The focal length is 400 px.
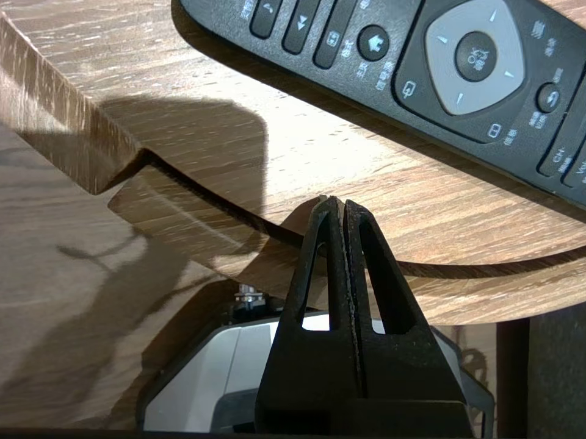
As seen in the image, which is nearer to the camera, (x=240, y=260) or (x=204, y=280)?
(x=240, y=260)

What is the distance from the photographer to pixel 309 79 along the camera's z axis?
0.110 m

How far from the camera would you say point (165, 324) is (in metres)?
0.731

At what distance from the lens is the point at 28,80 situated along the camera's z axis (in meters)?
0.112

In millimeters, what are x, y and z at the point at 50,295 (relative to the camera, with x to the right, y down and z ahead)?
(-415, 130, 686)

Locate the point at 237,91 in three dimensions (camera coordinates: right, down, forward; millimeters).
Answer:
(-17, -40, 124)

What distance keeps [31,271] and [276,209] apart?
2.276 feet

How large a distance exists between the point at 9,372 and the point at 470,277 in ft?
2.752

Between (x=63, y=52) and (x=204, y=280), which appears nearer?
(x=63, y=52)

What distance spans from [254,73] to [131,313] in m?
0.690

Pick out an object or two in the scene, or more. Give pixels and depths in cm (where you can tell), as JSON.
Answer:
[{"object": "black TV remote", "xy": [466, 80]}, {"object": "round wooden bedside table", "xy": [284, 153], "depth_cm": 13.1}]

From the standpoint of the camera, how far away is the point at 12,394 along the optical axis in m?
0.720

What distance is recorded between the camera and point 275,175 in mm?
132

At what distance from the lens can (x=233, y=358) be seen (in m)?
0.517

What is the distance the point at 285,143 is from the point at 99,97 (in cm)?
5.7

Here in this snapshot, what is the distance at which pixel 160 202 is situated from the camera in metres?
0.124

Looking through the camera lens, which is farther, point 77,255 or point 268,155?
point 77,255

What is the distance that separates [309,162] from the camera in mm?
133
